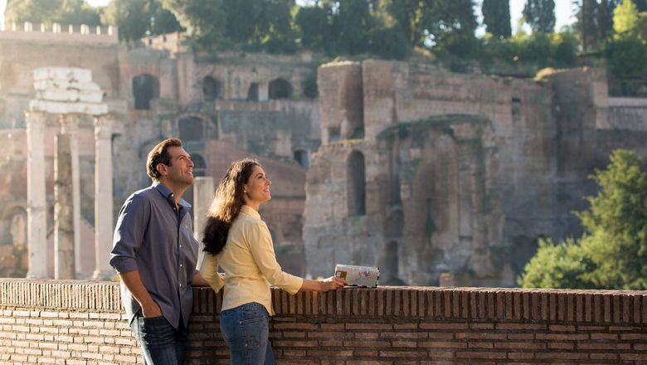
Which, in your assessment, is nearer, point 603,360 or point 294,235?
point 603,360

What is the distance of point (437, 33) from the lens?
68.4 meters

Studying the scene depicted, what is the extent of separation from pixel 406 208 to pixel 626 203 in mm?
7921

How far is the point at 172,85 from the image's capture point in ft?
212

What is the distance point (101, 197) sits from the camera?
45219 mm

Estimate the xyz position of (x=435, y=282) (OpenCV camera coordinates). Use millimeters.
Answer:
(3521, 3131, 51281)

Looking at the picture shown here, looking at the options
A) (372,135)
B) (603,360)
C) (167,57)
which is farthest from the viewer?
(167,57)

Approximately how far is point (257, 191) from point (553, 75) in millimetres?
51827

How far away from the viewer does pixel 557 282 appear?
45.5 meters

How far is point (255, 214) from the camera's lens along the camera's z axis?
1026 centimetres

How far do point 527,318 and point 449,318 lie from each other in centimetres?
50

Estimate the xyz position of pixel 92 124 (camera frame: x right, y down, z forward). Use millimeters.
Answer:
(-8327, -2108, 59000)

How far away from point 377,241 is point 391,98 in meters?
5.33

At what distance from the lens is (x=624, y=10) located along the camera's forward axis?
2849 inches

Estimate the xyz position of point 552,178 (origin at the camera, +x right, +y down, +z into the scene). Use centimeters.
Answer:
(845, -14, 6028)

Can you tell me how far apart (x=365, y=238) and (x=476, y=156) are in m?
4.59

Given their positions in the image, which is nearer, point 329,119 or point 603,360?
point 603,360

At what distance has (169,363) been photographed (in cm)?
1030

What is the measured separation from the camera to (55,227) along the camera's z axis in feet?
142

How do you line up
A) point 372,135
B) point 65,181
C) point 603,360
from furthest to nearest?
point 372,135
point 65,181
point 603,360

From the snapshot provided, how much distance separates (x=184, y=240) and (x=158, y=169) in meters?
0.49

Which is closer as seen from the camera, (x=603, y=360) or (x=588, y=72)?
(x=603, y=360)

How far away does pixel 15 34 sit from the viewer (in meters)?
63.6
